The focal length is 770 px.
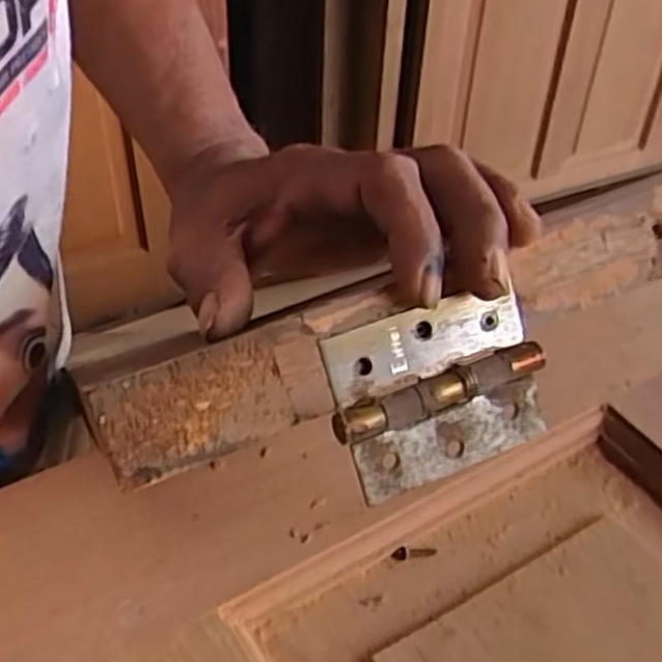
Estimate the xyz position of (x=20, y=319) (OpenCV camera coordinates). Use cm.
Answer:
(-13.0, -0.4, 30.9)

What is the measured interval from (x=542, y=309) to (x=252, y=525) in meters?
0.143

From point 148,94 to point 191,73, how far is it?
23 millimetres

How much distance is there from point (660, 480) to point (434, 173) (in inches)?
7.61

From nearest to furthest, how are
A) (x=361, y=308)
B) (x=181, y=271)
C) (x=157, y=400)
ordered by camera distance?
(x=157, y=400), (x=361, y=308), (x=181, y=271)

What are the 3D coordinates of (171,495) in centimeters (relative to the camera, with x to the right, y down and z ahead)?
(-7.0, 7.2, 31.9)

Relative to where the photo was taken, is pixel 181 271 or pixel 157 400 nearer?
pixel 157 400

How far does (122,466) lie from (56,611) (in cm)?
8.9

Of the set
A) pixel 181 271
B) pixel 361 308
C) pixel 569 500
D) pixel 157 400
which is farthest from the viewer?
pixel 569 500

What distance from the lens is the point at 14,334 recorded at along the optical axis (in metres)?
0.306

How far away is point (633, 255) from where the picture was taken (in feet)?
0.986

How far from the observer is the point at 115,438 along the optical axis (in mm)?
231

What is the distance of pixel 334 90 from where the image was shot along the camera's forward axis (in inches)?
63.37

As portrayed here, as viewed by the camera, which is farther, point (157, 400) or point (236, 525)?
point (236, 525)

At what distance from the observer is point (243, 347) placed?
0.809 feet

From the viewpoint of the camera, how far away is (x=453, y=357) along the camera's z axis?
273mm

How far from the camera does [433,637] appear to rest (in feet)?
0.960

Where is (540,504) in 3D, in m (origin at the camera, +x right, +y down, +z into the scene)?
(0.095, 0.082, 0.355)

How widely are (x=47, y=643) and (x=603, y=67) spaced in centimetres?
194.7

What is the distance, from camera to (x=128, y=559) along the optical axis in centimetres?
29.5

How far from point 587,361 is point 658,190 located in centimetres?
13.4

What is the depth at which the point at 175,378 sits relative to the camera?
23.8 cm
